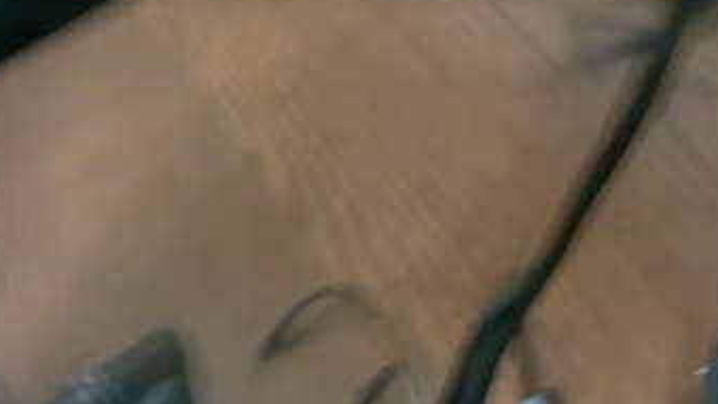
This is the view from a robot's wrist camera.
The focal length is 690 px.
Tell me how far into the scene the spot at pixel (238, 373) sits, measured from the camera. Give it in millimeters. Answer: around 412 mm
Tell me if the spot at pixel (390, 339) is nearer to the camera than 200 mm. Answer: no
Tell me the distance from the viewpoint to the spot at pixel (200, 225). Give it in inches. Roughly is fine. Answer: around 19 in
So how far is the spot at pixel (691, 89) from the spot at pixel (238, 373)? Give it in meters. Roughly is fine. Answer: around 0.34 m
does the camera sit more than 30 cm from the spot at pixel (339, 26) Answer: yes
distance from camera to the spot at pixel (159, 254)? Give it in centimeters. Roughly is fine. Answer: around 47 cm
